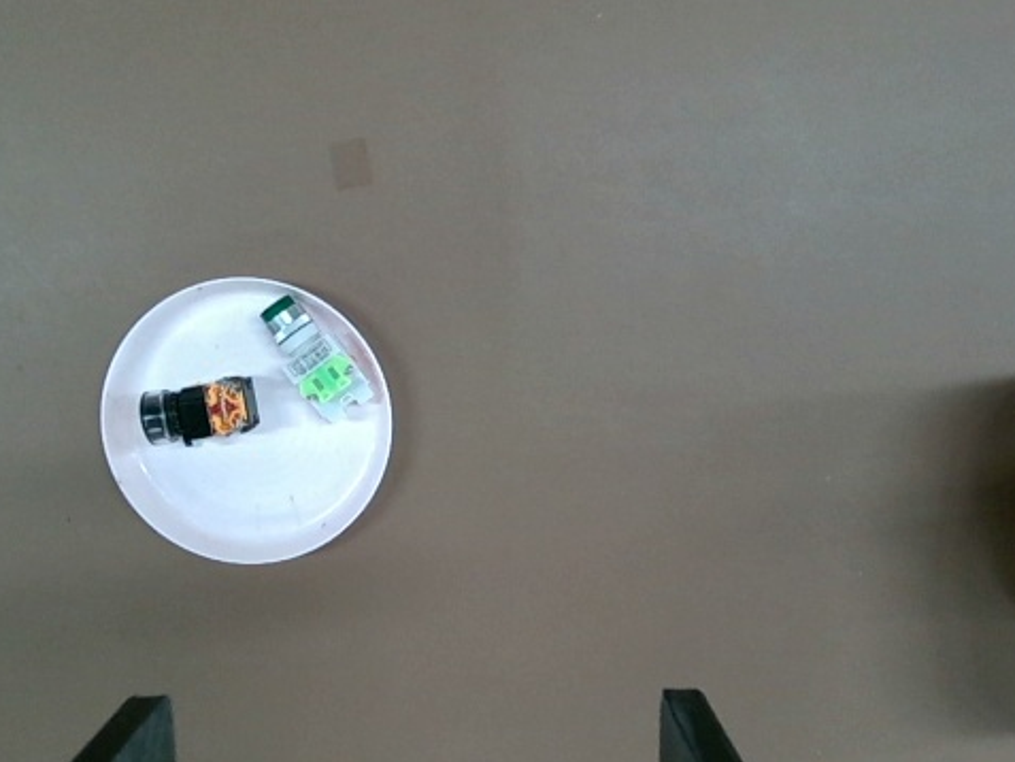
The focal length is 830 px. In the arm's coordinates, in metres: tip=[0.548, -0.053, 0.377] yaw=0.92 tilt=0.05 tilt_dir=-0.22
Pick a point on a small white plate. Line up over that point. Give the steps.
Small white plate: pixel (256, 514)
Spot straight below the gripper: (447, 416)
Error right in the image ≈ -0.129 m
Error up in the image ≈ -0.062 m
Image right, in the arm's axes = (cos(yaw), sin(yaw)) = (cos(0.92), sin(0.92)) = (0.606, 0.796)
Image up, in the arm's axes = (-sin(yaw), cos(yaw)) = (-0.796, 0.606)
Move = error right × image right + error up × image up = -0.129 × (0.606, 0.796) + (-0.062) × (-0.796, 0.606) = (-0.029, -0.140) m
Goal = tip + move = (0.548, -0.053) + (-0.029, -0.140) = (0.519, -0.193) m
Distance to move = √((-0.029)² + (-0.140)²) = 0.143 m
Already lined up (within 0.02 m)? 0.143 ≥ 0.02, so no
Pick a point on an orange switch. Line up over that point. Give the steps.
Orange switch: pixel (203, 411)
Spot straight below the gripper: (447, 416)
Error right in the image ≈ -0.151 m
Error up in the image ≈ 0.012 m
Image right, in the arm's axes = (cos(yaw), sin(yaw)) = (cos(0.92), sin(0.92)) = (0.606, 0.796)
Image up, in the arm's axes = (-sin(yaw), cos(yaw)) = (-0.796, 0.606)
Move = error right × image right + error up × image up = -0.151 × (0.606, 0.796) + 0.012 × (-0.796, 0.606) = (-0.101, -0.113) m
Goal = tip + move = (0.548, -0.053) + (-0.101, -0.113) = (0.447, -0.166) m
Distance to move = √((-0.101)² + (-0.113)²) = 0.152 m
Already lined up (within 0.02 m)? 0.152 ≥ 0.02, so no
